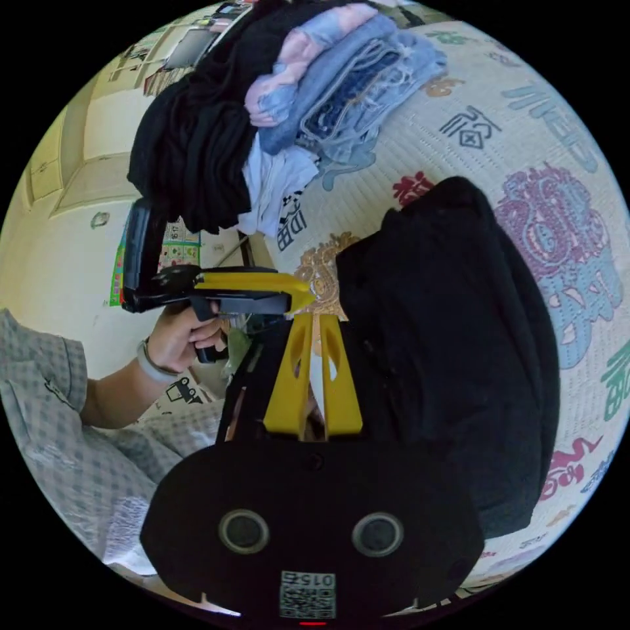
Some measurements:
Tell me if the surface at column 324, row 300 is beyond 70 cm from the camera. No.
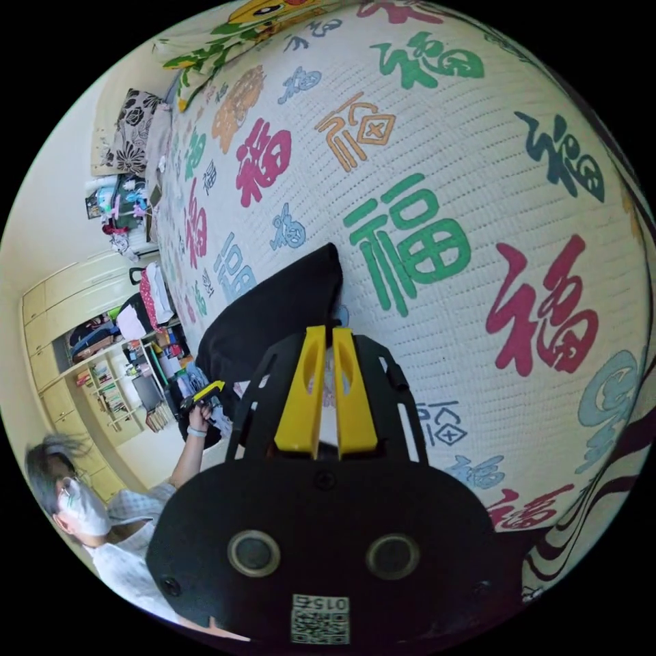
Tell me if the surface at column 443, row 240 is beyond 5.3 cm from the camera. Yes.
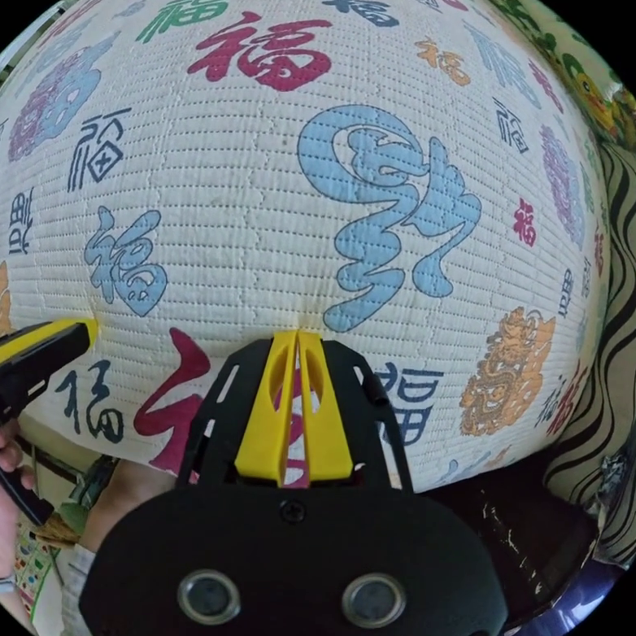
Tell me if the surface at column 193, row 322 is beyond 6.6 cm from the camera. Yes.
